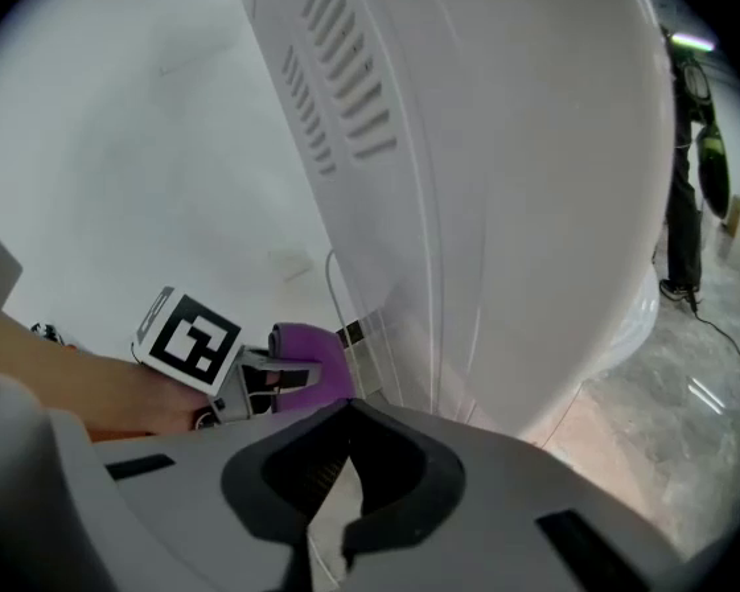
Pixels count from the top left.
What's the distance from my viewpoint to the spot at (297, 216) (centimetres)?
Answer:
About 44.6 cm
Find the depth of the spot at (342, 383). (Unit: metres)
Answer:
About 0.258 m
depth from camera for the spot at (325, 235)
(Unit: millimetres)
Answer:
About 503 mm
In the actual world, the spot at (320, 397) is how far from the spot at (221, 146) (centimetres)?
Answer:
About 51.5 cm
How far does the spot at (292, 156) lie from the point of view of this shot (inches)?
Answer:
About 15.0 in
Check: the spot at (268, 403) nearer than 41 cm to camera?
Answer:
Yes
